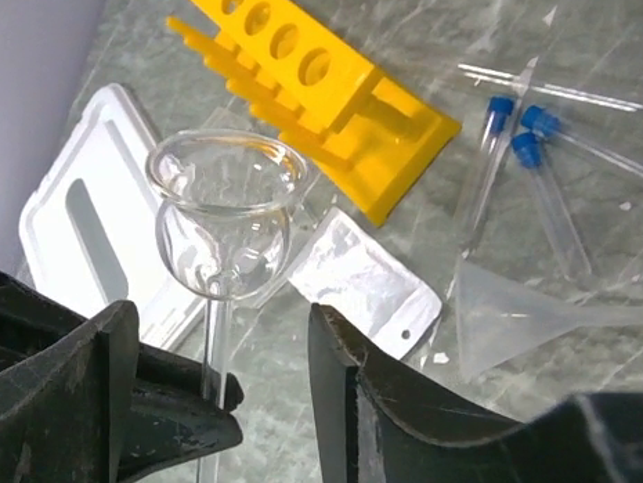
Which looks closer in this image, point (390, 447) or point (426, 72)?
point (390, 447)

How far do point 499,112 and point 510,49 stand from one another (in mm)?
44

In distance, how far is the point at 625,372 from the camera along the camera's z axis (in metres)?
0.297

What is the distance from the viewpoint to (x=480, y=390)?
1.095 feet

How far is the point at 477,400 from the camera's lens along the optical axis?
334mm

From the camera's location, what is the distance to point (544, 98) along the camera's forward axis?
345mm

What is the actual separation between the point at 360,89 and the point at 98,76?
43.6 cm

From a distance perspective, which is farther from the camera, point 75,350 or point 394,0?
point 394,0

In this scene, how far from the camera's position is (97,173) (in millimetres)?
571

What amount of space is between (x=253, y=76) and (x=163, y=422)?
0.303 meters

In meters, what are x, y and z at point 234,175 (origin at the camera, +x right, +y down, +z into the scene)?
(-0.022, -0.016, 0.145)

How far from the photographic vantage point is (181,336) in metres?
0.470

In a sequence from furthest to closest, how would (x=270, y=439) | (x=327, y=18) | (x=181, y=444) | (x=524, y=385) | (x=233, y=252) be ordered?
1. (x=327, y=18)
2. (x=270, y=439)
3. (x=524, y=385)
4. (x=181, y=444)
5. (x=233, y=252)

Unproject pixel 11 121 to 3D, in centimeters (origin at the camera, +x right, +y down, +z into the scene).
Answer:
(-34.8, -13.5, 63.5)

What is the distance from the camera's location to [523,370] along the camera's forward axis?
32.3 centimetres

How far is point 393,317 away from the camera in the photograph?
370 millimetres

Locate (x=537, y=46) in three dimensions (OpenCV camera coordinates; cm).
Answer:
(11.9, -10.9, 35.3)

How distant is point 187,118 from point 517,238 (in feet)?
1.030

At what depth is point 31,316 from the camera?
0.505ft

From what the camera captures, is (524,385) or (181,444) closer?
(181,444)

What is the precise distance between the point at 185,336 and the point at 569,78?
1.054ft

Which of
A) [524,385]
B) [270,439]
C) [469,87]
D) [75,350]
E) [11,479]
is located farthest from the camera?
[270,439]

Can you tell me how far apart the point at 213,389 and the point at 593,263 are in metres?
0.222
